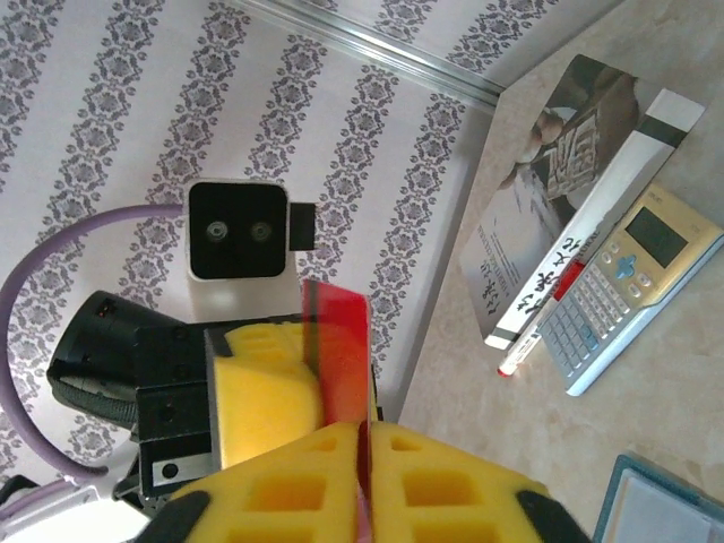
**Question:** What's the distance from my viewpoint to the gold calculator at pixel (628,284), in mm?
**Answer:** 329 mm.

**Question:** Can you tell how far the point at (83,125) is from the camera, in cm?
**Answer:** 69.6 cm.

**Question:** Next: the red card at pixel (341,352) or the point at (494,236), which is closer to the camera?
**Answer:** The red card at pixel (341,352).

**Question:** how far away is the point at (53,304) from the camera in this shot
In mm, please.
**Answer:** 695 mm.

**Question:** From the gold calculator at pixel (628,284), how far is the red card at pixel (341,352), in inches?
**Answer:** 12.0 in.

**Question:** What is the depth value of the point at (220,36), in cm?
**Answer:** 73.2 cm.

